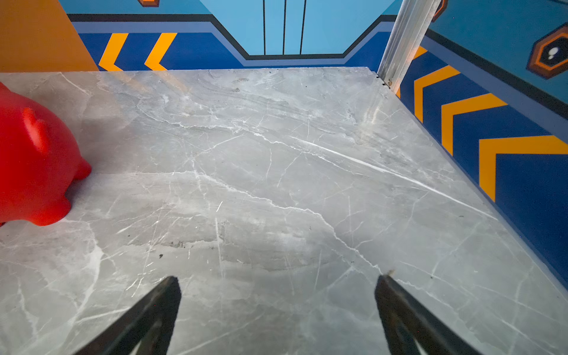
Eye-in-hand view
[INFO] depth reading for point (105, 254): 16.9 cm
[INFO] camera range to point (270, 280): 16.0 cm
[INFO] Euclidean distance point (224, 119) to point (96, 19): 28.6 cm
